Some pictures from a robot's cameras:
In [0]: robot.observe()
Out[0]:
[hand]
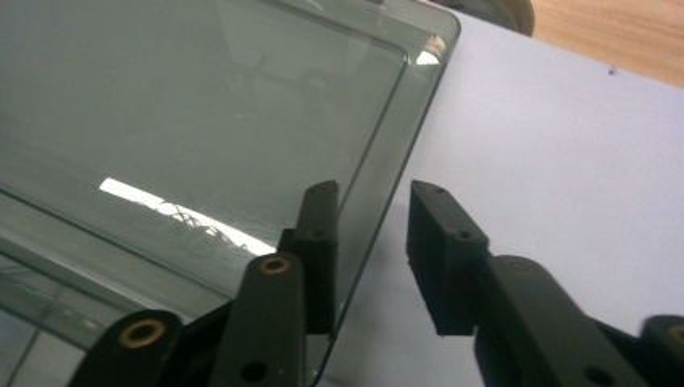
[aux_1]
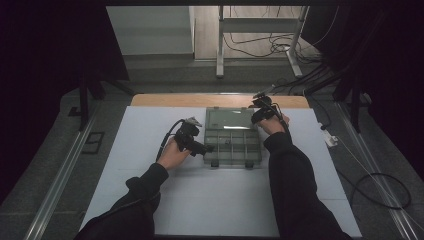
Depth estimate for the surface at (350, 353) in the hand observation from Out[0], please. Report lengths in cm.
I'd say 12.4 centimeters.

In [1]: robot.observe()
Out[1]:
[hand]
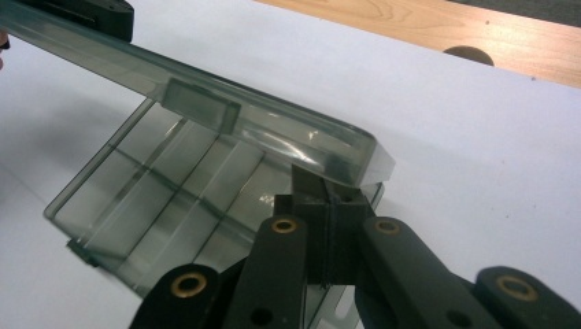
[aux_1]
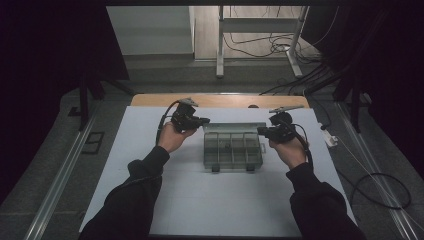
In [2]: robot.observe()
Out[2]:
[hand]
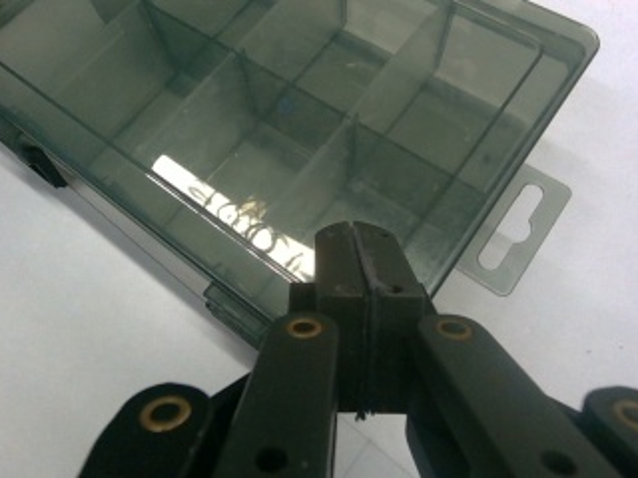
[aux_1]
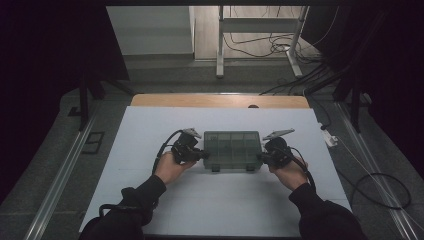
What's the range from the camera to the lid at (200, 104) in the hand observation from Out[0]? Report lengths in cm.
12.4 centimeters or so.

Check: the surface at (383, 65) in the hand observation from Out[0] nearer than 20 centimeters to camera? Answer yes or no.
Yes

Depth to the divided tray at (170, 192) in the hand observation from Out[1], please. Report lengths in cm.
It's 23.8 centimeters away.

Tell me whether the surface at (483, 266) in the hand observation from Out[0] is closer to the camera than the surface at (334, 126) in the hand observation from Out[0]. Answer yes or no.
Yes

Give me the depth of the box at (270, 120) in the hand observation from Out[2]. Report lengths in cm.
That's 19.0 centimeters.

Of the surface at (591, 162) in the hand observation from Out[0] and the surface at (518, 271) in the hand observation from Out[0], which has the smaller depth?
Closer: the surface at (518, 271) in the hand observation from Out[0]

